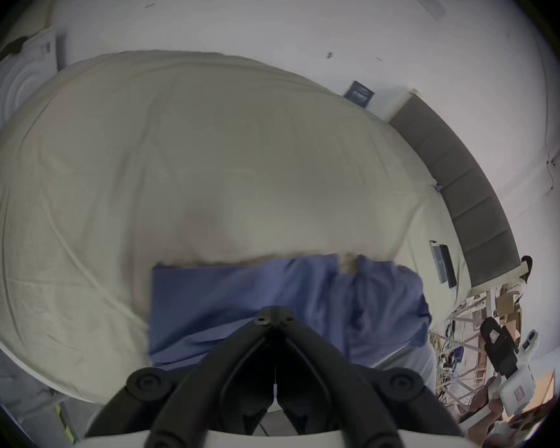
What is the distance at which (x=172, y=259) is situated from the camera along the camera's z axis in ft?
0.576

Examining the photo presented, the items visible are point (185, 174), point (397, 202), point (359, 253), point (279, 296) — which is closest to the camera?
point (279, 296)

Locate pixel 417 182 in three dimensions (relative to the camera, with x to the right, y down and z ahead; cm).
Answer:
(56.8, -17.6, 60.7)

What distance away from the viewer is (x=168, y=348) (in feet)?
0.418

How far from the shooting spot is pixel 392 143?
70.4 cm

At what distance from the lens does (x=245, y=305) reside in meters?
0.173

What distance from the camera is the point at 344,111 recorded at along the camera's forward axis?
0.633 metres

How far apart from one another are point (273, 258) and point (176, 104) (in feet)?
1.201

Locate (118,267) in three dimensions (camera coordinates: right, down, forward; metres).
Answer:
(-0.175, 0.046, 0.143)

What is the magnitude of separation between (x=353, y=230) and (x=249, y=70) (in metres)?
0.664

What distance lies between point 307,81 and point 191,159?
0.804 m

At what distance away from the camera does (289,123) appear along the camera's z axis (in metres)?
0.397

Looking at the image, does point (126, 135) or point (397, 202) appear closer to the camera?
point (126, 135)

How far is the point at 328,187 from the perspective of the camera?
0.339 m

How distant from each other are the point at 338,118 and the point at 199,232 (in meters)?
0.598

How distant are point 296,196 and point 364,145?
40.1 centimetres

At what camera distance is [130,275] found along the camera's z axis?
0.146m

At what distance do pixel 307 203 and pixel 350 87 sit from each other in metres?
1.077

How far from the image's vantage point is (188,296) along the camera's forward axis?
158mm

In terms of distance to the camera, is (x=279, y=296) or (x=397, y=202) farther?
(x=397, y=202)

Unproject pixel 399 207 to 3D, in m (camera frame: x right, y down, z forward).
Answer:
(0.340, -0.048, 0.446)

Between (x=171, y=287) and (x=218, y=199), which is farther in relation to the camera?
(x=218, y=199)

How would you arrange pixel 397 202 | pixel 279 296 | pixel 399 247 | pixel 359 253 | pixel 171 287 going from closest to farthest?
1. pixel 171 287
2. pixel 279 296
3. pixel 359 253
4. pixel 399 247
5. pixel 397 202
